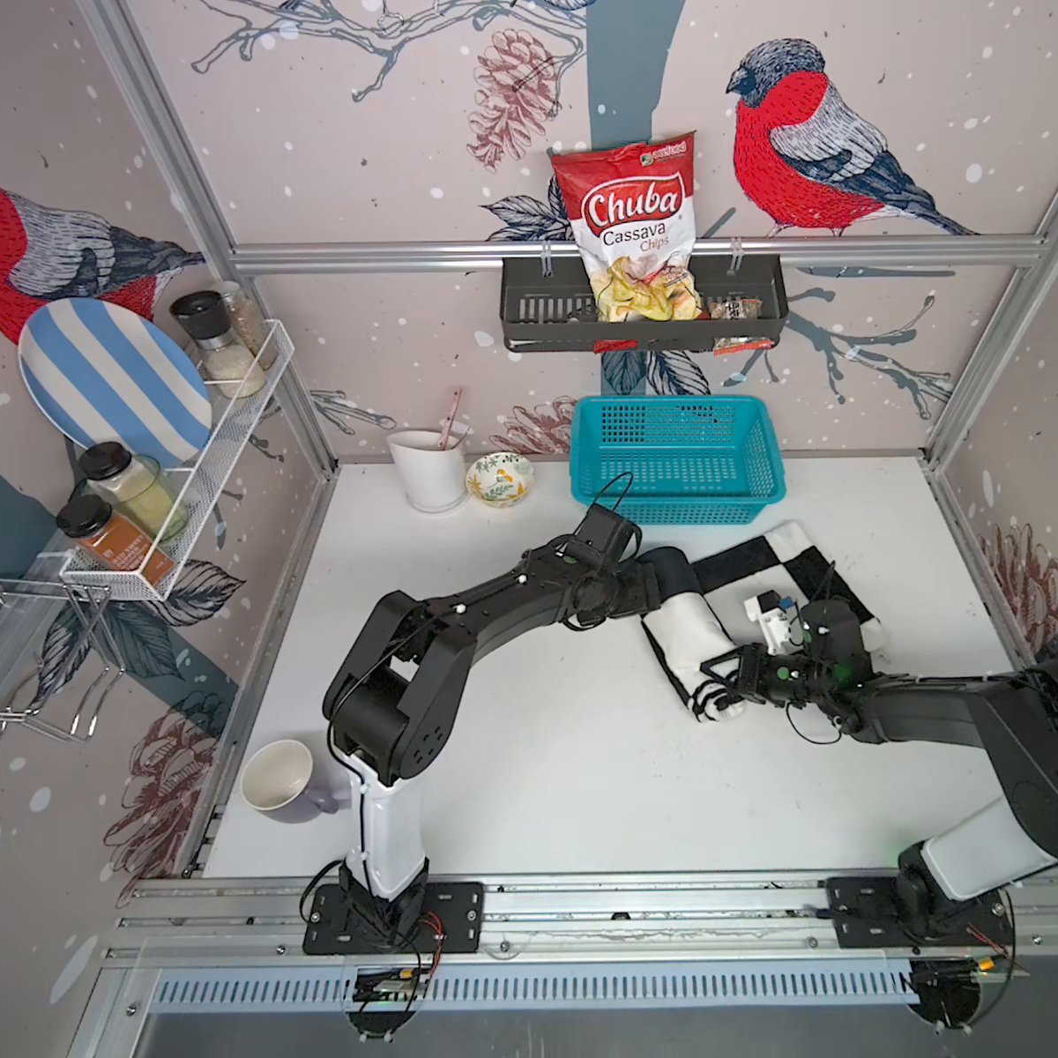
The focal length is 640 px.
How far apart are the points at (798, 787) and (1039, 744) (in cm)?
42.6
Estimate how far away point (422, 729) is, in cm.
50.3
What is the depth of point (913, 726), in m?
0.625
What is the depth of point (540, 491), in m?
1.186
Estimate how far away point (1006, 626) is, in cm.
105.7
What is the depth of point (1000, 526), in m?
1.104
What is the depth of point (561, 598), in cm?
67.4
